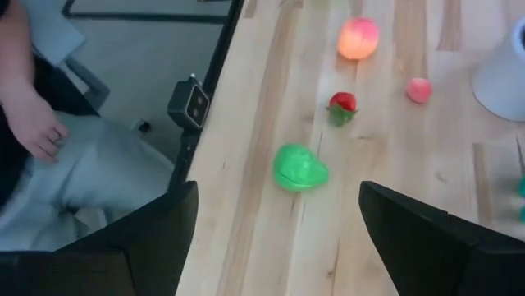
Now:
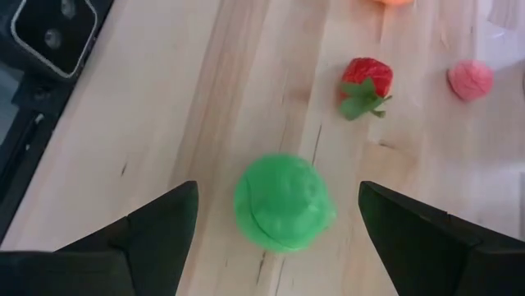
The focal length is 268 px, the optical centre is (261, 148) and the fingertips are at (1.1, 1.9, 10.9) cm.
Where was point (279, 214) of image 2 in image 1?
[292, 167]
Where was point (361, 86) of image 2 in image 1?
[334, 108]
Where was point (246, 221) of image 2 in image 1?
[277, 175]
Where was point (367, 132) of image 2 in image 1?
[351, 133]
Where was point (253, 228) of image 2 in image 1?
[281, 176]
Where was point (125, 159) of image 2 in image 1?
[223, 161]
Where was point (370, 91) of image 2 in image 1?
[340, 109]
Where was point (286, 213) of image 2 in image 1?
[295, 166]
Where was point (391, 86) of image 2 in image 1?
[357, 104]
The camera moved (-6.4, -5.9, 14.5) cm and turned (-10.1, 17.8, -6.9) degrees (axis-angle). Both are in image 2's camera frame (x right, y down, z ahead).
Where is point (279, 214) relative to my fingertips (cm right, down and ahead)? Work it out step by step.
Match in image 1: (292, 167)
Lens distortion: small
With the camera's turn undone = (292, 167) rotated by (10.1, -17.8, 6.9) degrees = (208, 118)
Disparity in y = 118 - 214 = -96 px
Pixels from centre = 118 - 148 = -30 px
Depth = (focal length * move down - pixels from centre * move ahead) / disparity = (268 * (-5.9) - (-30) * 14.5) / (-96) = (-1581.2 - (-435)) / (-96) = -1146.2 / (-96) = 11.9 cm
Right of the camera = (x - centre x) * depth / focal length = (279 - 261) * 11.9 / 268 = 0.8 cm
Down from the camera = (y - centre y) * depth / focal length = (214 - 148) * 11.9 / 268 = 2.9 cm
From the fingertips = (right, down, depth) - fingertips = (0.8, 2.9, 11.9) - (1.1, 1.9, 10.9) = (-0.3, 1.0, 1.0) cm
Between the fingers? maybe
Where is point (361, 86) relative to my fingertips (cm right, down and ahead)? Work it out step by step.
Match in image 1: (334, 108)
Lens distortion: small
With the camera's turn undone = (334, 108) rotated by (10.1, -17.8, 6.9) degrees = (257, 64)
Disparity in x = 257 - 361 = -104 px
Pixels from centre = 257 - 261 = -4 px
Depth = (focal length * move right - pixels from centre * move ahead) / disparity = (268 * (-6.4) - (-4) * 14.5) / (-104) = (-1715.2 - (-58)) / (-104) = -1657.2 / (-104) = 15.9 cm
Right of the camera = (x - centre x) * depth / focal length = (361 - 261) * 15.9 / 268 = 5.9 cm
Down from the camera = (y - centre y) * depth / focal length = (86 - 148) * 15.9 / 268 = -3.7 cm
From the fingertips = (right, down, depth) - fingertips = (5.9, -3.7, 15.9) - (1.1, 1.9, 10.9) = (4.8, -5.6, 5.0) cm
Between the fingers? no
